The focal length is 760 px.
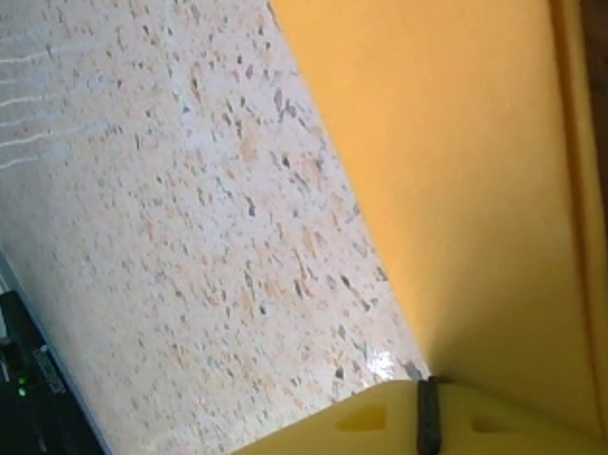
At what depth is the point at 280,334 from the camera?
0.142m

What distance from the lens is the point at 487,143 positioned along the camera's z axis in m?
0.069

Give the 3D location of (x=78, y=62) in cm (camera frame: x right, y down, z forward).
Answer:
(-6.0, -4.5, 21.2)

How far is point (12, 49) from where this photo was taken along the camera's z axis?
0.940 ft

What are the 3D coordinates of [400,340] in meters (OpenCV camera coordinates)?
(0.013, 0.015, 0.104)

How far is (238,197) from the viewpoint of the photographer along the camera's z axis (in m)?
0.139

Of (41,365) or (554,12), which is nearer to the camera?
(554,12)

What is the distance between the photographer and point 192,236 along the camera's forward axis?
170mm

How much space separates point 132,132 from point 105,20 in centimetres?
2.7

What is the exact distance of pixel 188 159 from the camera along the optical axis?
0.157 m

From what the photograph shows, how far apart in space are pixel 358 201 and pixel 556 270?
0.127ft

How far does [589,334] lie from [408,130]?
0.092 ft

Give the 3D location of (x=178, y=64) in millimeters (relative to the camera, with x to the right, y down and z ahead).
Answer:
(-23, -31, 146)

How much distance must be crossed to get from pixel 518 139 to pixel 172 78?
9.9 centimetres

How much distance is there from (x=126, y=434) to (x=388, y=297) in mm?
239

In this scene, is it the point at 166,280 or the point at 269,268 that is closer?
the point at 269,268

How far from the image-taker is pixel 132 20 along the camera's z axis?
0.530 ft

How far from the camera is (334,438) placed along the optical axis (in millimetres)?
78

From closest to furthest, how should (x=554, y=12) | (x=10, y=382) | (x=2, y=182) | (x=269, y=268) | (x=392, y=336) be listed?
(x=554, y=12) < (x=392, y=336) < (x=269, y=268) < (x=2, y=182) < (x=10, y=382)

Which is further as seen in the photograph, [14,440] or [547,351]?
[14,440]

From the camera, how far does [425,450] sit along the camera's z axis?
75 mm

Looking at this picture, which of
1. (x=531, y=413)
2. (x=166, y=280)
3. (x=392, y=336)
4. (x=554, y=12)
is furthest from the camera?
(x=166, y=280)

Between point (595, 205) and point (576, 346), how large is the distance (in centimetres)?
1.5
